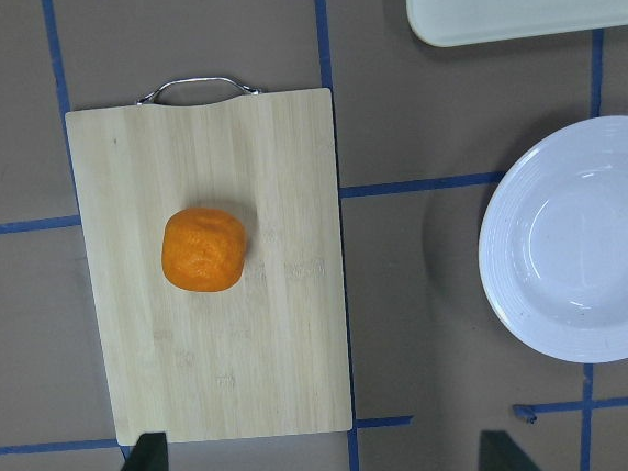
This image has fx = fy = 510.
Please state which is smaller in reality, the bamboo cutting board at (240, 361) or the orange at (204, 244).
orange
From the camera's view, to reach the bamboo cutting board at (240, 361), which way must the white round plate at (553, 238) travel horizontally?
left
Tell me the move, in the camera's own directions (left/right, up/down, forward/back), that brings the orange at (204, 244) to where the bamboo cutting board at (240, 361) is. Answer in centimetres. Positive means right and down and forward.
[2.3, 11.3, 8.3]
